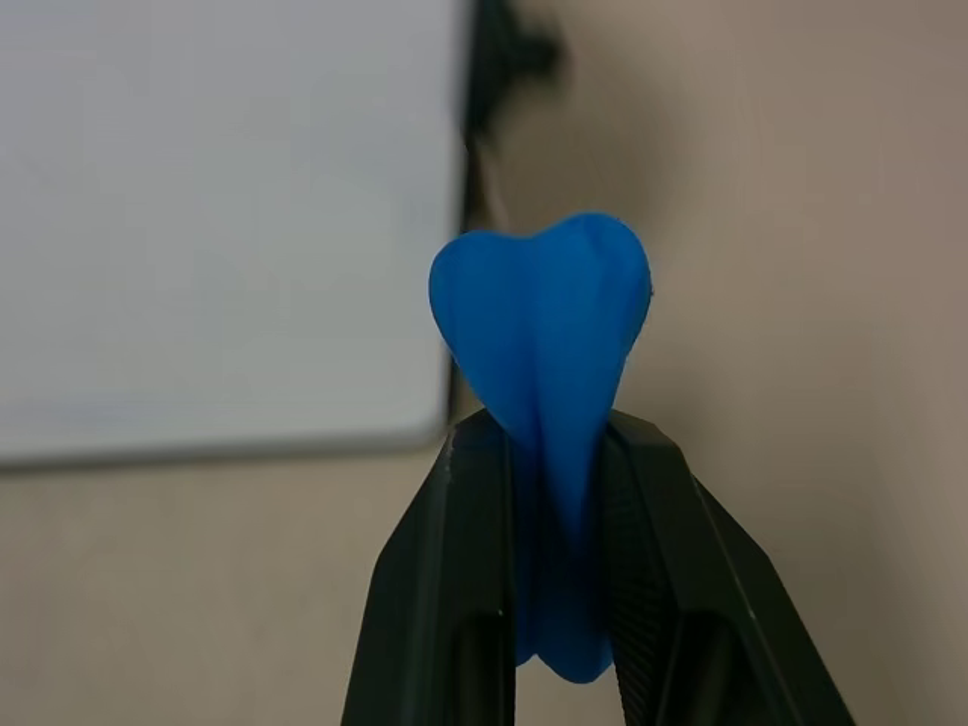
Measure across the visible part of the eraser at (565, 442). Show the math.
Physical size: about 6.3 cm
Edge pixels: (531, 237), (603, 670)
Apparent size = sqrt((603 - 531)^2 + (670 - 237)^2) = 439 px
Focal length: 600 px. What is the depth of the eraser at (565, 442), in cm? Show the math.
Depth = focal length * physical size / apparent size = 600 * 6.3 / 439 = 8.6 cm
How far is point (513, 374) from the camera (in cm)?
8.2
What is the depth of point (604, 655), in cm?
8.3
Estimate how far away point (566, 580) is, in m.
0.080
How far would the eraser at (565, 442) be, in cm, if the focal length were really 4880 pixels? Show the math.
Depth = focal length * physical size / apparent size = 4880 * 6.3 / 439 = 70.0 cm
